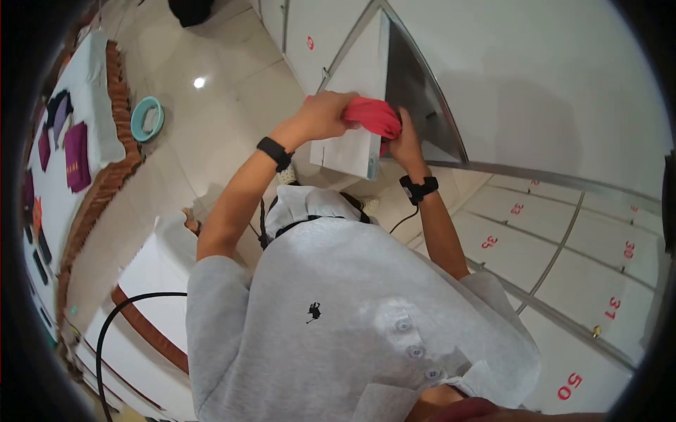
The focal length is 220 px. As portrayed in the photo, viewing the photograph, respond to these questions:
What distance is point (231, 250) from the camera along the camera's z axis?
0.30m

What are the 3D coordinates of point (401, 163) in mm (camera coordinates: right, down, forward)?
(104, -82, 423)

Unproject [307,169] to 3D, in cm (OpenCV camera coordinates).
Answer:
(-27.3, -22.6, 137.3)

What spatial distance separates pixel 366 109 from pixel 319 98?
3.34 inches

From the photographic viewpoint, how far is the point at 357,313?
0.658ft

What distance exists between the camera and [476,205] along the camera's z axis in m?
1.60

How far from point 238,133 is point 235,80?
364 mm

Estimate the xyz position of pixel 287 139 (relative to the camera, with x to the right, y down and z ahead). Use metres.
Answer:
(-0.095, -0.100, 0.313)

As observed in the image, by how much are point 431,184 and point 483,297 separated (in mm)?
241

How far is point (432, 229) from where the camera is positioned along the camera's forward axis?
1.354 ft

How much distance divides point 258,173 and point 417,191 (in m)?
0.30

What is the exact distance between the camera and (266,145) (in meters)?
0.32

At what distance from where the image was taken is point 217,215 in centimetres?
27.1

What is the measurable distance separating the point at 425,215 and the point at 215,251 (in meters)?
0.40

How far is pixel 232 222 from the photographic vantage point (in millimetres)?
278

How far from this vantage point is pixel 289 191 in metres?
0.48

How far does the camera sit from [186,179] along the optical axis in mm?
1133
